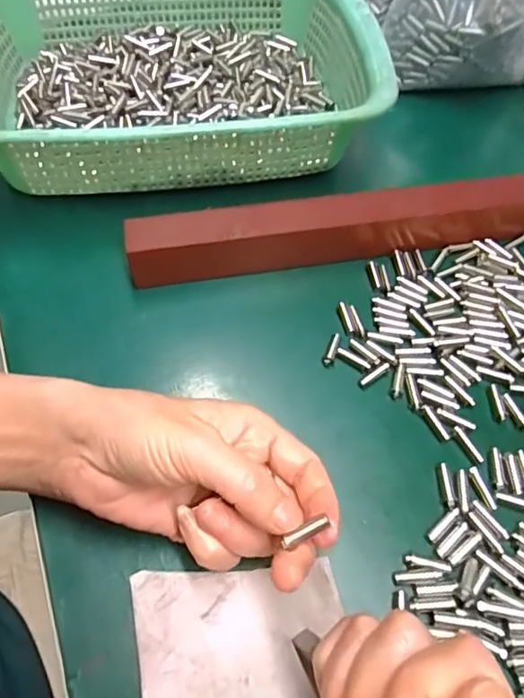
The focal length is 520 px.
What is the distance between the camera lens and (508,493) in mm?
275

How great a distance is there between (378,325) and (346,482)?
0.315ft

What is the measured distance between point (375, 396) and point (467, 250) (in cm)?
13.1

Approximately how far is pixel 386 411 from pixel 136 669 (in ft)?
0.551

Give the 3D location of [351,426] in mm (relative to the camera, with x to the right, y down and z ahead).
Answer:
(48, 40, 293)

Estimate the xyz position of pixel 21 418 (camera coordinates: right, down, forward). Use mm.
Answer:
(-108, 29, 239)

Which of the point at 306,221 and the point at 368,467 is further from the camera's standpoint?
the point at 306,221

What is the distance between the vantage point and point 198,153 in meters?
0.330

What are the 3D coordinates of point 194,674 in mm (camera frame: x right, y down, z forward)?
(-28, 133, 237)

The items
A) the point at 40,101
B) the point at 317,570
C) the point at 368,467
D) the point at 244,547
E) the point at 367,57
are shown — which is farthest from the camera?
the point at 40,101

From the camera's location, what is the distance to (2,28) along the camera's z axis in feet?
1.268

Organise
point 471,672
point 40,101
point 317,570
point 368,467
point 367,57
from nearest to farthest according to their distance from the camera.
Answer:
point 471,672 < point 317,570 < point 368,467 < point 367,57 < point 40,101

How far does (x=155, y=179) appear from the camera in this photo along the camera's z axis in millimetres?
349

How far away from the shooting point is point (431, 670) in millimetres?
160

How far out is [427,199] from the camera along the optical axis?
0.327 meters

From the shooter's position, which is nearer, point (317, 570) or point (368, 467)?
point (317, 570)

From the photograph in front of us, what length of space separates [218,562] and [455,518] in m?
0.119

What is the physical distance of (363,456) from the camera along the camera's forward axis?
0.286m

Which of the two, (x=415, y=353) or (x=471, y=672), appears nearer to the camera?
(x=471, y=672)

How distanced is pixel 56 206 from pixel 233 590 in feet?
0.876

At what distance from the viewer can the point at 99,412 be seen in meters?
0.229

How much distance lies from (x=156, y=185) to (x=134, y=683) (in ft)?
0.917

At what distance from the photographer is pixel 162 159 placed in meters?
0.329
